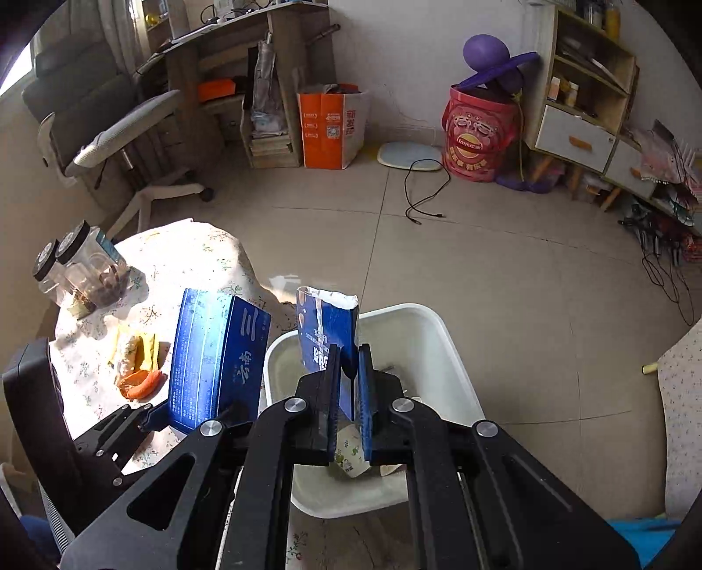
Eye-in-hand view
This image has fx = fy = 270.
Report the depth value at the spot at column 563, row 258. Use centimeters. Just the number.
69.3
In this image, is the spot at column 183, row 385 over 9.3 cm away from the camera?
Yes.
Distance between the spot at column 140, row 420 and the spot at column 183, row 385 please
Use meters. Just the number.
0.053
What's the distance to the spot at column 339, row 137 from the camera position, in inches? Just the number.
36.0
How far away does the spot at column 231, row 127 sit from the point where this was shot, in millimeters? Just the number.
1261
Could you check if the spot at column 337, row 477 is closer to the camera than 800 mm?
Yes.
